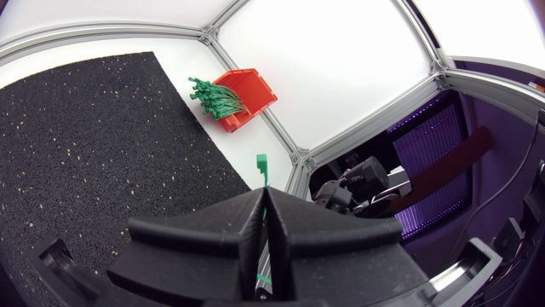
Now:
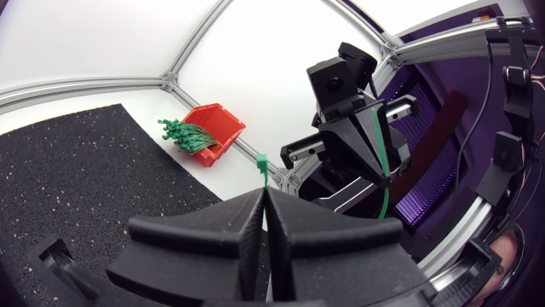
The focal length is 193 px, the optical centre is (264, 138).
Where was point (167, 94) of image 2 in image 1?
[204, 46]
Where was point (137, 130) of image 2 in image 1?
[165, 83]
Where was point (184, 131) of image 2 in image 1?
[214, 95]
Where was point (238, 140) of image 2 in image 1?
[267, 110]
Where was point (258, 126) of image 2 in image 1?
[289, 104]
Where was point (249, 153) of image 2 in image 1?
[273, 126]
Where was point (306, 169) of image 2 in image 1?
[325, 156]
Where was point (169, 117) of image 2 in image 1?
[201, 75]
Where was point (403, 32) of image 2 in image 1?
[458, 57]
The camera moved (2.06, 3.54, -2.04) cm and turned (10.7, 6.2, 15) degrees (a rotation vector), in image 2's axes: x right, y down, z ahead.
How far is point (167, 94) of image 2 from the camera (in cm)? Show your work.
Same point in image 1: (204, 46)
Lens distortion: too large to triangulate
Depth by eye ≈ 76.0 cm
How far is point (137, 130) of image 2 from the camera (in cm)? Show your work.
Same point in image 1: (165, 83)
Lens distortion: too large to triangulate
Depth by eye ≈ 43.5 cm
